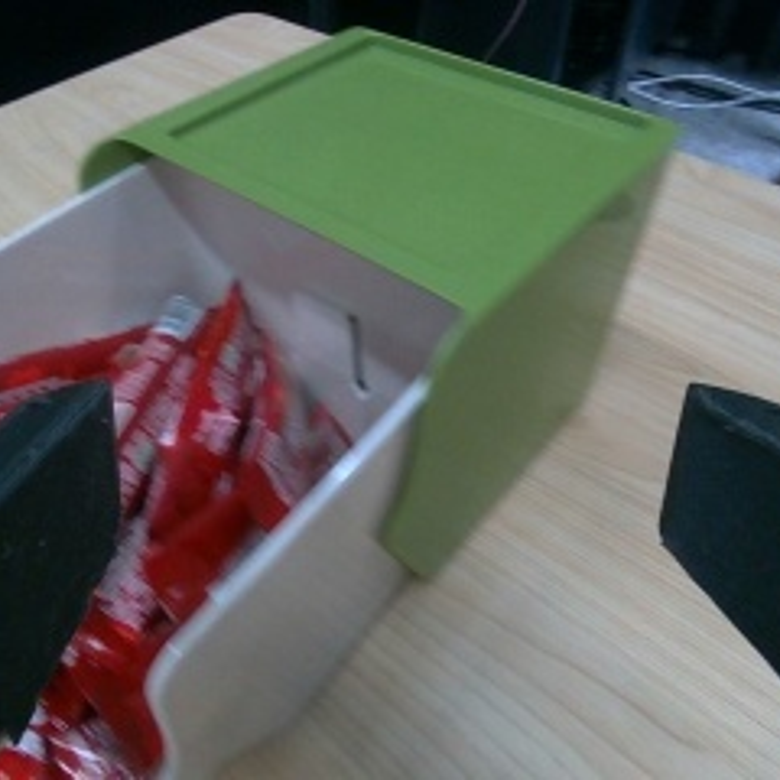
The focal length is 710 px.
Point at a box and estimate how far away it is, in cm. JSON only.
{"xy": [411, 190], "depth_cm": 20.6}
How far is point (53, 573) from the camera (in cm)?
7.5
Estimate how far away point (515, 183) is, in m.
0.21
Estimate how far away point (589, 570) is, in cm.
25.8
